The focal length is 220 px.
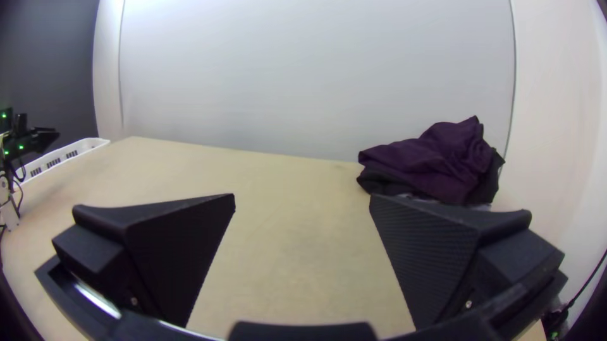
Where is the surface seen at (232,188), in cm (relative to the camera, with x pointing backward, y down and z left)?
(-41.5, 8.8, 14.4)

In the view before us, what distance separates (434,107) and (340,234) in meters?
0.509

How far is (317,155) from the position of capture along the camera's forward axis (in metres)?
0.710

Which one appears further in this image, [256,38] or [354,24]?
[256,38]

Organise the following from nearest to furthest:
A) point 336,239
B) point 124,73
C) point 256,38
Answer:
point 336,239 < point 256,38 < point 124,73

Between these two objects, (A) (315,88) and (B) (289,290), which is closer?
(B) (289,290)

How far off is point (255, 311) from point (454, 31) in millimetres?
802

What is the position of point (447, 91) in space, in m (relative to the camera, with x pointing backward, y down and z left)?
(-0.549, -0.165, -0.443)

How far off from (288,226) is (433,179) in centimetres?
26.5

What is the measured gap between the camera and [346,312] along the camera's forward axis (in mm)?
167

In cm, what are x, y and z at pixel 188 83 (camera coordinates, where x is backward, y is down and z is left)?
(-76.2, -24.9, 46.4)

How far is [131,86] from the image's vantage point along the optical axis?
2.850ft

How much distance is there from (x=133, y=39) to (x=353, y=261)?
133.7 centimetres

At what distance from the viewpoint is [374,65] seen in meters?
0.589

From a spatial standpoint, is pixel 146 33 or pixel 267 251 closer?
pixel 267 251

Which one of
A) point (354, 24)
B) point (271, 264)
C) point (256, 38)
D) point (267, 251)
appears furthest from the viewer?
point (256, 38)

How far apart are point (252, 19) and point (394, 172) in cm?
64.1

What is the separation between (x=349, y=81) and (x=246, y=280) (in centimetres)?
57.6

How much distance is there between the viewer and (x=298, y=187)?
16.79 inches

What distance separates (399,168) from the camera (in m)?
0.380

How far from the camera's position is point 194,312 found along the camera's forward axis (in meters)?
0.151

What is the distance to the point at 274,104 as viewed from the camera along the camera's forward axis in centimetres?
69.9

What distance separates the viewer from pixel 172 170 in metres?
0.471
